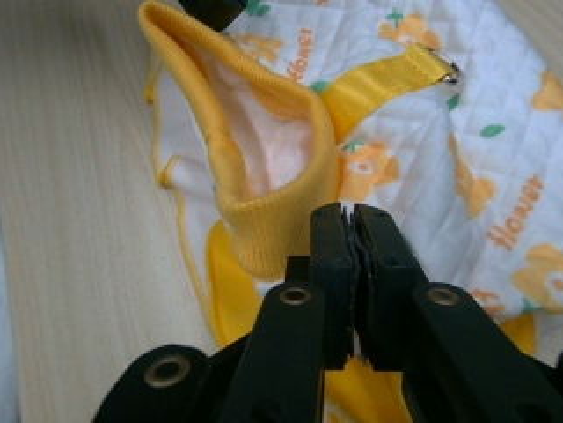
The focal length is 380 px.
Q1. How far is point (39, 215) from me, looking through this camera?
A1. From the viewpoint of this photo, point (39, 215) is 7.5 inches away.

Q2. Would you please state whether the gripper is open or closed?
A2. The gripper is closed.

Q3. Of point (46, 120) and the flowered garment at (489, 168), is the latter farther from the camera? Write 1 for yes and 0 for no.
A3. 0

Q4. distance camera point (292, 272)
A4. The z-distance from the camera to point (292, 272) is 3.4 inches.

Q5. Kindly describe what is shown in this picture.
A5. A black robotic gripper is positioned over a white quilted fabric item with orange flowers, yellow ribbed trim and a yellow strap, lying on a light wood-grain surface.

Q6. Which sits in front relative to the camera, point (168, 103) or point (470, 196)?
A6. Comparing point (168, 103) with point (470, 196), the nearer to the camera is point (470, 196).

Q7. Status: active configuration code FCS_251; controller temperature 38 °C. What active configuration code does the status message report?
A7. The active configuration code is FCS_251.

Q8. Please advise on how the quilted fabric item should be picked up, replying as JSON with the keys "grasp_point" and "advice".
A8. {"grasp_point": "a fold or edge of the fabric", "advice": "Pinch the soft material firmly, lift it slowly, and avoid snagging the strap or its metal fitting."}

